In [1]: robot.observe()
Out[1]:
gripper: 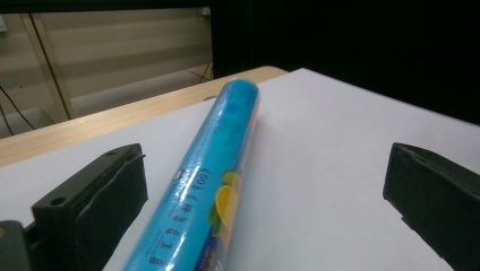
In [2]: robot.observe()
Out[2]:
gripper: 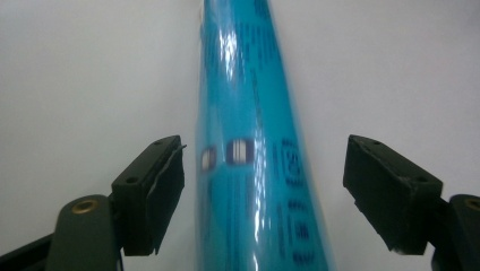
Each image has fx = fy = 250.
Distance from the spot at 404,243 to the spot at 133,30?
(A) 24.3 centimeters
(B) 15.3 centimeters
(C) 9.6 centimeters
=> (A) 24.3 centimeters
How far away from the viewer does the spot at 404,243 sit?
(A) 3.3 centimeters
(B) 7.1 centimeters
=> (B) 7.1 centimeters
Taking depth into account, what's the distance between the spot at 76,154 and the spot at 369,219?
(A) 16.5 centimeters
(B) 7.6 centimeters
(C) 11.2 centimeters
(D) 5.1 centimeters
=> (A) 16.5 centimeters
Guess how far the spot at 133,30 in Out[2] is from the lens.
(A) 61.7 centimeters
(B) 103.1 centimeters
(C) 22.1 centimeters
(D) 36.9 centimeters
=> (C) 22.1 centimeters
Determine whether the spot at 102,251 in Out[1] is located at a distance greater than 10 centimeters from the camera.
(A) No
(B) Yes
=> (A) No
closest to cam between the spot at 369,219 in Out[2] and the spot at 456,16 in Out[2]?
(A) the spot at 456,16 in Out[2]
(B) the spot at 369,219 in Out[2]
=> (B) the spot at 369,219 in Out[2]
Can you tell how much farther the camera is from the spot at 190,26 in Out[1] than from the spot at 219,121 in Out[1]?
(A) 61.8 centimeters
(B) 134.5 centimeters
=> (B) 134.5 centimeters
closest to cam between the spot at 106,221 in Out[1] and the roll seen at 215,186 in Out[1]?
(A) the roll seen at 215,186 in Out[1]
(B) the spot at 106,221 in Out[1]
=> (B) the spot at 106,221 in Out[1]
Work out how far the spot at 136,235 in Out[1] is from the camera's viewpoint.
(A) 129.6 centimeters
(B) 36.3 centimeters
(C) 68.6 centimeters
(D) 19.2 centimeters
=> (D) 19.2 centimeters
